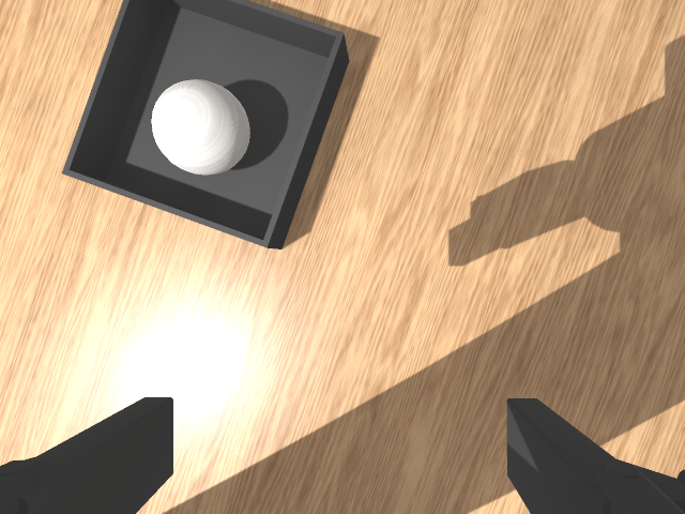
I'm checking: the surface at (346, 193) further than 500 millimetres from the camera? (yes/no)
No.
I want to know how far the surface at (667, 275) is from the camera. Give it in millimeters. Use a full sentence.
The distance from the camera to the surface at (667, 275) is 269 millimetres.
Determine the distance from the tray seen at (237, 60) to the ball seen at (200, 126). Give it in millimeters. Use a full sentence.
The estimated distance from the ball seen at (200, 126) to the tray seen at (237, 60) is 83 millimetres.
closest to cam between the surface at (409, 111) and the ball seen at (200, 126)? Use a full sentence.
Out of the surface at (409, 111) and the ball seen at (200, 126), closest to the camera is the ball seen at (200, 126).
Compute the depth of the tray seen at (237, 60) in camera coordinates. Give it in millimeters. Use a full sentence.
Seen from the camera, the tray seen at (237, 60) lies at a depth of 299 millimetres.
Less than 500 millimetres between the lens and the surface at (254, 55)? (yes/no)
Yes.
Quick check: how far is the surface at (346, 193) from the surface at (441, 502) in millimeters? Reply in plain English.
Straight-line distance, the surface at (346, 193) to the surface at (441, 502): 221 millimetres.
